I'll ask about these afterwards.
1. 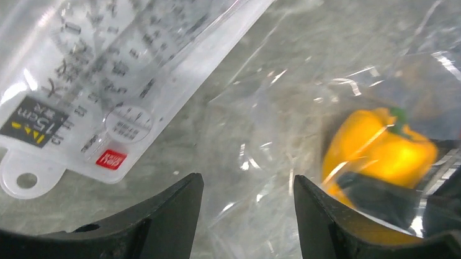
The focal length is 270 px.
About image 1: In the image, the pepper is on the right.
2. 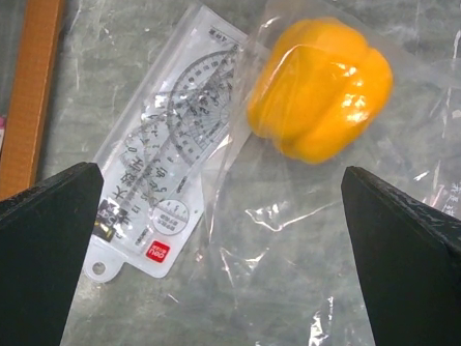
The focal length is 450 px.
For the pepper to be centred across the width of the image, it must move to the left.
